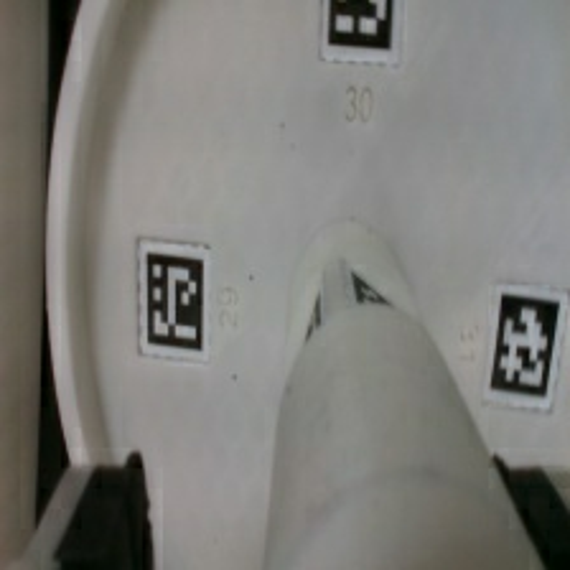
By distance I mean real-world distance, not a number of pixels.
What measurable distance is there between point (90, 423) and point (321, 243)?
3.70 inches

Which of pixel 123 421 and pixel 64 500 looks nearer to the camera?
pixel 64 500

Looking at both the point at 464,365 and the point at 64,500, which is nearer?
the point at 64,500

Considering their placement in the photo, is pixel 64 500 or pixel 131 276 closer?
pixel 64 500

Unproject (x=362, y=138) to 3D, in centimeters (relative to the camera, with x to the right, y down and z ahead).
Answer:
(2.5, -2.7, 13.4)

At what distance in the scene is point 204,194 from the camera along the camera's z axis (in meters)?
0.139

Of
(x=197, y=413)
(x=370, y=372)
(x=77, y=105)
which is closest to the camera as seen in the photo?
(x=370, y=372)

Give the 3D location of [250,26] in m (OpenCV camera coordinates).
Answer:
(-0.012, -0.046, 0.131)

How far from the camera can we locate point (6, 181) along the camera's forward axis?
12.9cm

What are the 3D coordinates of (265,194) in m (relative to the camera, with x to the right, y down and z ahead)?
(-0.008, -0.017, 0.139)

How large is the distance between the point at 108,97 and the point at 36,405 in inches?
2.87

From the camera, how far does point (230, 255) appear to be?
0.142m

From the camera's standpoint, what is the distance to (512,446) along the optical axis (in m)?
0.148

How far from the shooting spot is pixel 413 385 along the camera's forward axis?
0.068 meters

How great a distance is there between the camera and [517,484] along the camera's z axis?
2.86 inches

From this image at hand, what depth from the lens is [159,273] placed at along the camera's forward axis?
144 mm

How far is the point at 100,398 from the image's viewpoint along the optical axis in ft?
0.500

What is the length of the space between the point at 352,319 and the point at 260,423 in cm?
7.6

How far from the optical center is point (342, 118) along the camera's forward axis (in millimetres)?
134

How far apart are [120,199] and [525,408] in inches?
5.91

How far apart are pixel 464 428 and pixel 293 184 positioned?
84 mm

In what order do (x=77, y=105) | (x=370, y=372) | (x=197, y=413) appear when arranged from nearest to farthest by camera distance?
(x=370, y=372)
(x=77, y=105)
(x=197, y=413)

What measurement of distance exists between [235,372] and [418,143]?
7.9 centimetres
